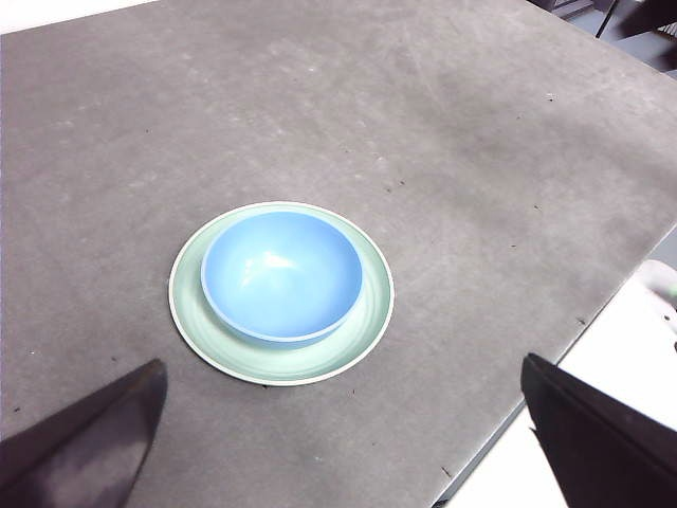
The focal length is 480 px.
Quick check: is the bowl at [280, 270] more than 7.5 centimetres wide? Reply YES or NO.
Answer:
YES
Should the plate at [250, 362] go down or up in the frame in order to reach the bowl at [280, 270]?
Answer:
up
Is the plate at [250, 362] narrow enough to fit between gripper fingers opened all the way to 33 centimetres? Reply YES or NO.
Answer:
YES
